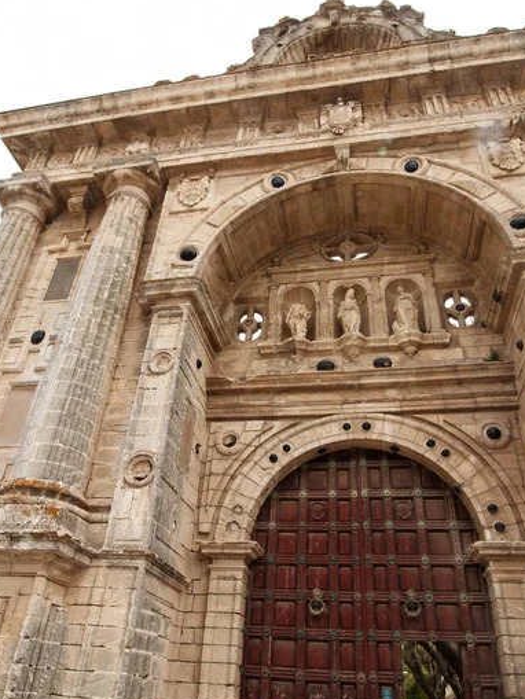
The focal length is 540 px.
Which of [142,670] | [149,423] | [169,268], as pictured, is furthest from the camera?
[169,268]

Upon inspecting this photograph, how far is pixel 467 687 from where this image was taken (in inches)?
264

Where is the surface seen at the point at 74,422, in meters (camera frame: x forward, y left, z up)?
(7.26, 2.52, -0.98)

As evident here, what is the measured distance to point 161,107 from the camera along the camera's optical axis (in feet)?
36.0

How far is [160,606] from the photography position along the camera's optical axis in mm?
6595

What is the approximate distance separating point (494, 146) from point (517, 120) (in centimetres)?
54

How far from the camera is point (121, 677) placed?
5556 millimetres

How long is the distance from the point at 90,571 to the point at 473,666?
4940 mm

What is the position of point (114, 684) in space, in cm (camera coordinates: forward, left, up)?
(552, 153, -347)

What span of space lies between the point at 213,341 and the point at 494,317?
465cm

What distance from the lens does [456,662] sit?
13146mm

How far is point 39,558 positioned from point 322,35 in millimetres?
14251

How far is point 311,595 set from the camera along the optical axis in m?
7.68

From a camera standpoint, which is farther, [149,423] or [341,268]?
[341,268]

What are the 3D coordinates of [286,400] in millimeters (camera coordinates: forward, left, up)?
(8878, -393, -835)

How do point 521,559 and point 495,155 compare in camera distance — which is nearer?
point 521,559

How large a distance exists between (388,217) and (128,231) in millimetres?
4838

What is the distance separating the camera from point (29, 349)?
8.97 m

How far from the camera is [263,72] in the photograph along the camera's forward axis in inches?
420

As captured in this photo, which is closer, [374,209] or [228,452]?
[228,452]

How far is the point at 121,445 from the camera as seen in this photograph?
296 inches

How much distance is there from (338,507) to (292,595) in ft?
4.77

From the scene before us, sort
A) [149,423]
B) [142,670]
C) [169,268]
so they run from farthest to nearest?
[169,268]
[149,423]
[142,670]
